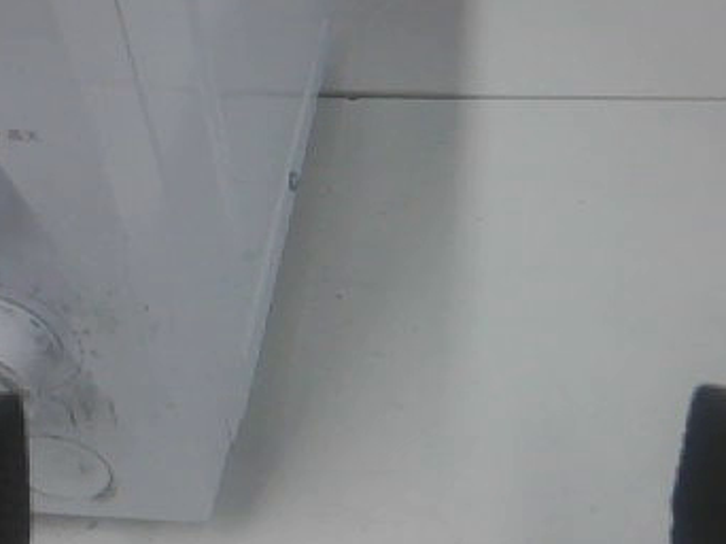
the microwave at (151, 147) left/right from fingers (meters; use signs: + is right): -0.050
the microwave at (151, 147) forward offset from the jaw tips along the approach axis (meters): 0.165
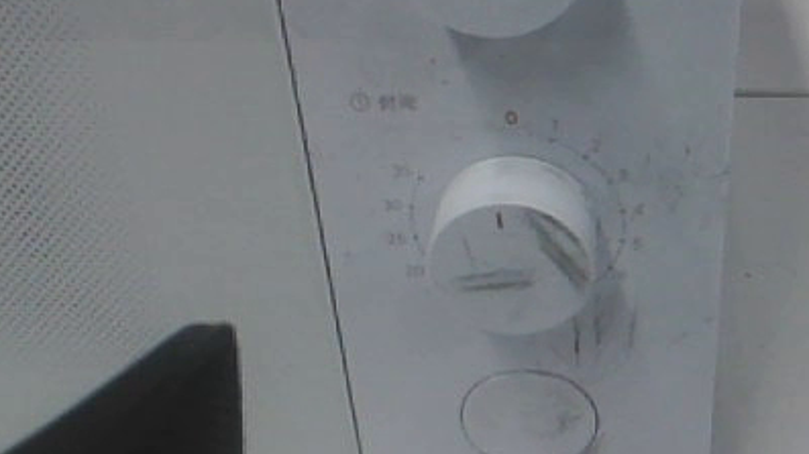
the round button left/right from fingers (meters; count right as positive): -0.004
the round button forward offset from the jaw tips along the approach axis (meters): 0.117
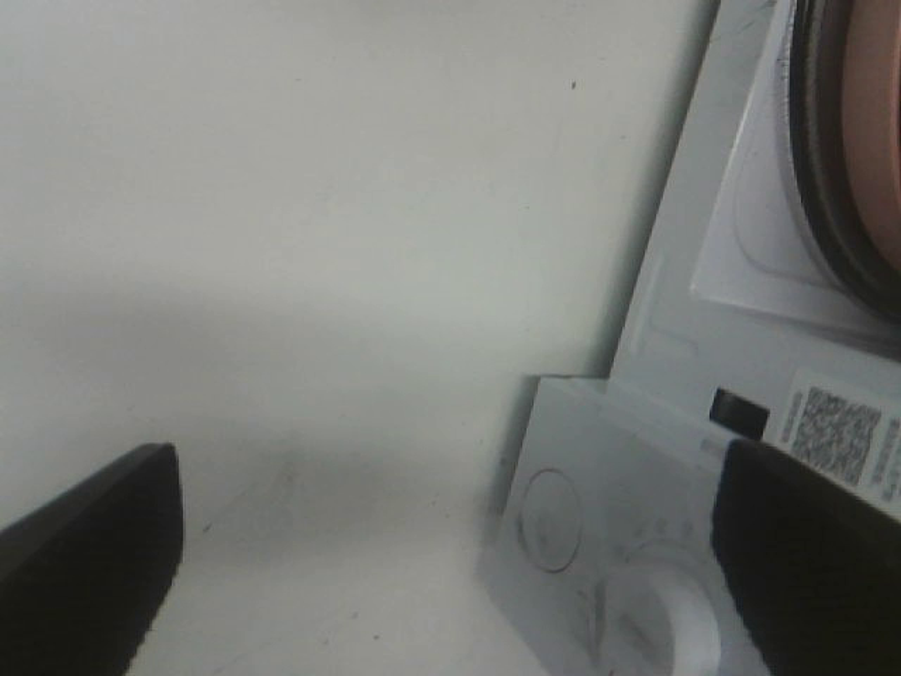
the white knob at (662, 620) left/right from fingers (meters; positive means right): 0.060
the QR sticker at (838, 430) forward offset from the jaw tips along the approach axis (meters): 0.055
